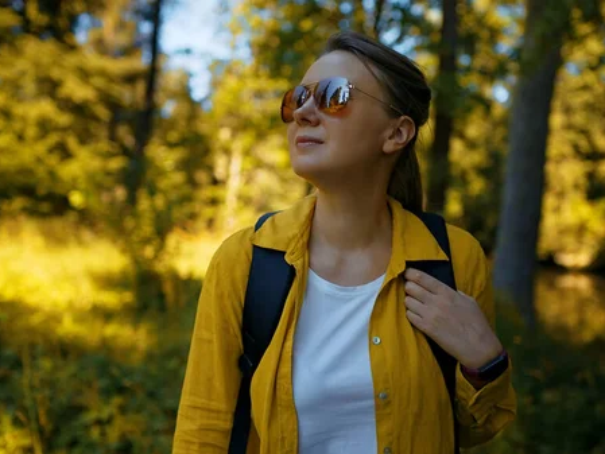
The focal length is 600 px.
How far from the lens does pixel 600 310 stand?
40.5ft

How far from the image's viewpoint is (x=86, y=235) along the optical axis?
32.9 feet

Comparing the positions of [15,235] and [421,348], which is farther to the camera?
[15,235]

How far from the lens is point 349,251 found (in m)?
1.59

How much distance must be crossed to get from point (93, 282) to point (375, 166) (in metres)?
6.13

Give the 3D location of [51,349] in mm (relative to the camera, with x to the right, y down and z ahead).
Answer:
(-1918, 938, 4624)

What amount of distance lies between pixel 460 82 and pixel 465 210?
233 inches

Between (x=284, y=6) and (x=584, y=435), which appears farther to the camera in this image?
(x=284, y=6)

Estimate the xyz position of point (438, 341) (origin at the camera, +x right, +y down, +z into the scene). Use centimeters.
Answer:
(33, 27, 143)

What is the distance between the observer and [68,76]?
51.9 ft

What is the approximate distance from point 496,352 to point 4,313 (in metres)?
4.57

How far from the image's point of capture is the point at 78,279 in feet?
22.9

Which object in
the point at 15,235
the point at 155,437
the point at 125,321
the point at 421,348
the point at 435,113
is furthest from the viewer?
the point at 15,235

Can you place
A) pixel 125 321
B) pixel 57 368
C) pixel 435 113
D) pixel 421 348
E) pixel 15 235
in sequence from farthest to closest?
pixel 15 235
pixel 435 113
pixel 125 321
pixel 57 368
pixel 421 348

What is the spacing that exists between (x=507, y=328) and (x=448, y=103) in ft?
7.49

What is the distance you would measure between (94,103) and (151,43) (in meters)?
4.28

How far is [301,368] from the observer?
1.44m

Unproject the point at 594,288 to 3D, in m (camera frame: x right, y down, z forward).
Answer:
(8.31, 1.76, 16.86)

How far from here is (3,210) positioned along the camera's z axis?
13656mm

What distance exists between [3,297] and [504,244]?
5382 millimetres

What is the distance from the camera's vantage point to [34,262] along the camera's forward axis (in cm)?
749

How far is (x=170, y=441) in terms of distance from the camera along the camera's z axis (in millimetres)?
3402

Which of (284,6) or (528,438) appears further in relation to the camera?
(284,6)
